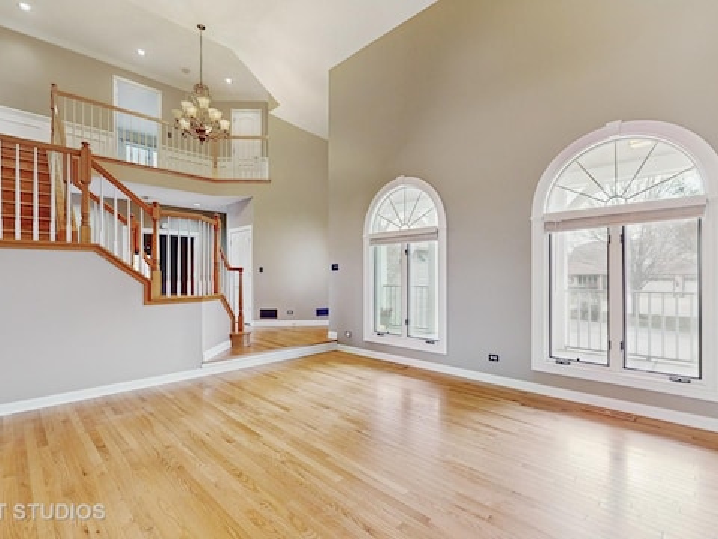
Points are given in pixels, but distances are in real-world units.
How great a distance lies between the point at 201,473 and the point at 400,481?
3.98 feet

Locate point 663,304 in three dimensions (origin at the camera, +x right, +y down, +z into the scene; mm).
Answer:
(2655, 306, 3106)

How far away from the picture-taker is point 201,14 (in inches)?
242

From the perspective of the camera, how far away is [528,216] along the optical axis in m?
3.81

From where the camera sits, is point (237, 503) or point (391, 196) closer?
point (237, 503)

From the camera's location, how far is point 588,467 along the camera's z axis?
2292mm

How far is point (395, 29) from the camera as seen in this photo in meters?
5.26

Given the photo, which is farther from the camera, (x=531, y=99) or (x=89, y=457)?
(x=531, y=99)

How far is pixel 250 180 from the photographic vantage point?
7941 millimetres

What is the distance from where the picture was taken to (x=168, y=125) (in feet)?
25.1

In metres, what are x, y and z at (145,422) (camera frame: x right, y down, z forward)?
(-1.76, 1.27, 3.11)

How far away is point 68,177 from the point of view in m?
3.74

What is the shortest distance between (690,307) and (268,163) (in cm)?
741

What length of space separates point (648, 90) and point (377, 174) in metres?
3.30

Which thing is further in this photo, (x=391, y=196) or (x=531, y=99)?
(x=391, y=196)

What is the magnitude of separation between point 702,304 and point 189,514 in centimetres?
390

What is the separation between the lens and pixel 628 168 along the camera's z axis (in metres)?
3.27

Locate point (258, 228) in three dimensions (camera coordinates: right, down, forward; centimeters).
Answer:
(-215, -88, 798)

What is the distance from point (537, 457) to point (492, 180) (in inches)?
113

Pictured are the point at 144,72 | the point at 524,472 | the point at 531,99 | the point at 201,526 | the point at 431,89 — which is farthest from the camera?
the point at 144,72

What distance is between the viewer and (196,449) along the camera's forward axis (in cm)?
261

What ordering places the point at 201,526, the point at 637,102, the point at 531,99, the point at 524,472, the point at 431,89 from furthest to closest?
1. the point at 431,89
2. the point at 531,99
3. the point at 637,102
4. the point at 524,472
5. the point at 201,526

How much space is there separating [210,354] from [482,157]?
14.0 ft
